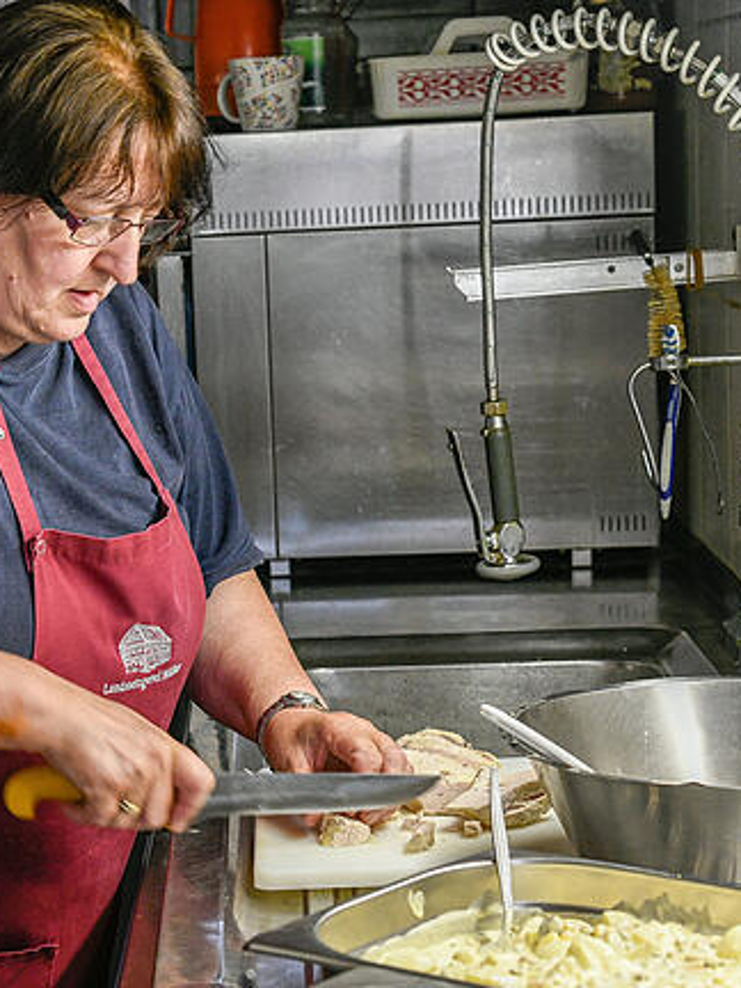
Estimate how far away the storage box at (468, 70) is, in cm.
237.1
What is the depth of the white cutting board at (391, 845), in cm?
141.6
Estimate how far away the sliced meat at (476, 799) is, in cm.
150.2
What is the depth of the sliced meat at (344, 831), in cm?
143.8
